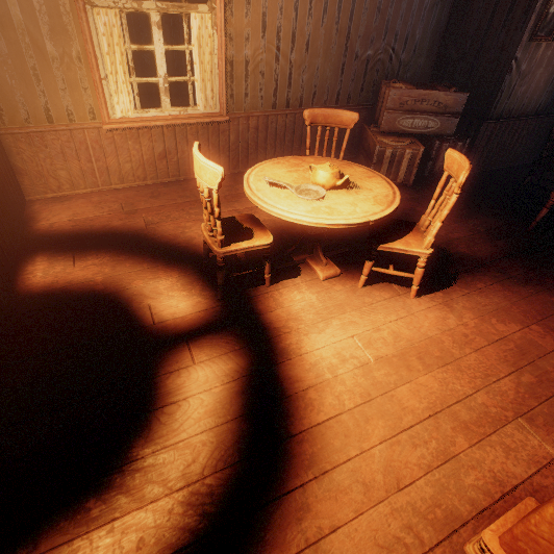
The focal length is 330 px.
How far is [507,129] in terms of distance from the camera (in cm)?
542

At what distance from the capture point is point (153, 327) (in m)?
2.63

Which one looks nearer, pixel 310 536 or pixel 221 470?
pixel 310 536

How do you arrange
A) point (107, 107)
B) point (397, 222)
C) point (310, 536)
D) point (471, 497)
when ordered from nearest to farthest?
point (310, 536)
point (471, 497)
point (397, 222)
point (107, 107)

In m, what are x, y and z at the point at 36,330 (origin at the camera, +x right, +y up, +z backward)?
(-1.86, -0.41, -2.51)

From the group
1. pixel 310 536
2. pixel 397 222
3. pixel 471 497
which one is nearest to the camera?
pixel 310 536

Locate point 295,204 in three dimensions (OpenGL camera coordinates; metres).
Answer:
(0.14, 0.59, -2.67)

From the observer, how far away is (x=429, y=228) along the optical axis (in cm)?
290

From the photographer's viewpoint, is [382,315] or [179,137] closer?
[382,315]

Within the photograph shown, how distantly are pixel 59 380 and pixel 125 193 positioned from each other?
2.85 m

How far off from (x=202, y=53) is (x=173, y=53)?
137 inches

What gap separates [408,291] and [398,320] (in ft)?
1.44

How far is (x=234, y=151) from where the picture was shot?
16.0 ft

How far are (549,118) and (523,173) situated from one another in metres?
0.99

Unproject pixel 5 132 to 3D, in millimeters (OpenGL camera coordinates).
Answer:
(-3021, 1609, -3501)

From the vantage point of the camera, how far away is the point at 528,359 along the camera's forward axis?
2.69 m

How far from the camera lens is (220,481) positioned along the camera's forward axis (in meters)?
1.86

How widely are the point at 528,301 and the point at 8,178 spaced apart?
5.46 meters

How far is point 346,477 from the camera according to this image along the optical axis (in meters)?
1.93

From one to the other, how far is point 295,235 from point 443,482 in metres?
2.47

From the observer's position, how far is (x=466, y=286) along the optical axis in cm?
333

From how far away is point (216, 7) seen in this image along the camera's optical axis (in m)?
3.69

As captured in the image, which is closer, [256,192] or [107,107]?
[256,192]
